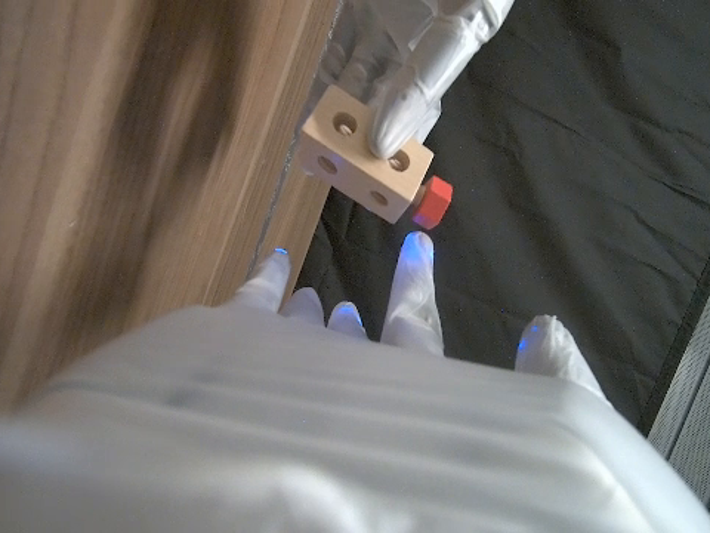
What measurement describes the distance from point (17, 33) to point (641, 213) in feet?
2.893

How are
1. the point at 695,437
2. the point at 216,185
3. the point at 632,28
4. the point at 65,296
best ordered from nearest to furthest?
the point at 65,296 → the point at 216,185 → the point at 632,28 → the point at 695,437

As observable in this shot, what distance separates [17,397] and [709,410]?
176.2cm

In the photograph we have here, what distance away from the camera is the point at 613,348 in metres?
0.653

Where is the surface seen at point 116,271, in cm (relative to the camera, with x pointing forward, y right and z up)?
(22.9, -15.4, -0.4)

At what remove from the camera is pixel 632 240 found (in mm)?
642

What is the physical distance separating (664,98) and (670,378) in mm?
544

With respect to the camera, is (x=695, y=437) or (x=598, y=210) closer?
(x=598, y=210)

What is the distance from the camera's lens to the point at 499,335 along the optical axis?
0.670 metres

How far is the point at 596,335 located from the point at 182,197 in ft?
2.551

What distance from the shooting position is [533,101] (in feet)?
2.126

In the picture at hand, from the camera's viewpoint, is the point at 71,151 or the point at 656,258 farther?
the point at 656,258

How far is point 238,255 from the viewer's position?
38.9cm

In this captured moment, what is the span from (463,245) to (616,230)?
321mm

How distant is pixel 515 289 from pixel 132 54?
67.5 cm

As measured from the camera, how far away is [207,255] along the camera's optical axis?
12.91 inches

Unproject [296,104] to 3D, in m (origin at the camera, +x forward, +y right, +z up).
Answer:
(0.389, -0.065, 0.170)

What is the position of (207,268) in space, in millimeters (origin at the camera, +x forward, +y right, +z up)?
(336, -142, -3)

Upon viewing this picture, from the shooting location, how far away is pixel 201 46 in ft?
0.752

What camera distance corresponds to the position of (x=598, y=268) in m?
0.649

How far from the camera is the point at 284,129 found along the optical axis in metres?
0.386

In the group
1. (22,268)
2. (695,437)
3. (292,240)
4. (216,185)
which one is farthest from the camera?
(695,437)

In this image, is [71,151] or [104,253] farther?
[104,253]
